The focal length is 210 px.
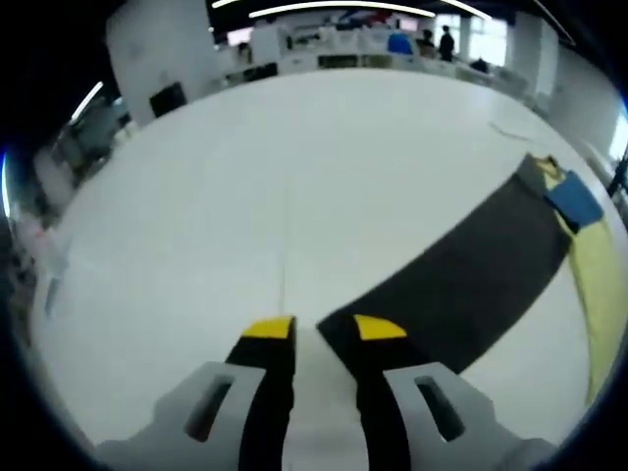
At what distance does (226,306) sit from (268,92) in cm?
57.7

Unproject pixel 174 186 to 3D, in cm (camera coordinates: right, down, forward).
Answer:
(-21.7, -6.3, 24.7)

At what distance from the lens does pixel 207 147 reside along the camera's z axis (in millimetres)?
305

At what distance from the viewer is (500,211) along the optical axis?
0.16 m

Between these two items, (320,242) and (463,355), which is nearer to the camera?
(463,355)

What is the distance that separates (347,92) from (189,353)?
534mm

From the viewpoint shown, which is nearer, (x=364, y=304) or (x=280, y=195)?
(x=364, y=304)

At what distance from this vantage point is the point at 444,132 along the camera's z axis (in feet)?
0.89

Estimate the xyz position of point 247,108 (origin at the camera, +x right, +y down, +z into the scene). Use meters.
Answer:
(-0.176, -0.289, 0.414)

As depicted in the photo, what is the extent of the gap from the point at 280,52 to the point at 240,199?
7.169 ft

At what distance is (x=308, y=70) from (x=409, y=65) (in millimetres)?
1007

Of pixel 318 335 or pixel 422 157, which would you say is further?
pixel 422 157

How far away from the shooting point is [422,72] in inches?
58.91

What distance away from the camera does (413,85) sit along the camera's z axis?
46.8cm

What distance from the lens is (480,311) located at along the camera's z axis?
112 mm

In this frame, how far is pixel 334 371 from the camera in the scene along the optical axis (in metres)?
0.11

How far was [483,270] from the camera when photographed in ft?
0.43

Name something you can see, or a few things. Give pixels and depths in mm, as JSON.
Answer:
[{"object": "grey sleeve", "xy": [461, 285], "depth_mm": 128}, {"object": "white table", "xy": [246, 177], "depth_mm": 231}]
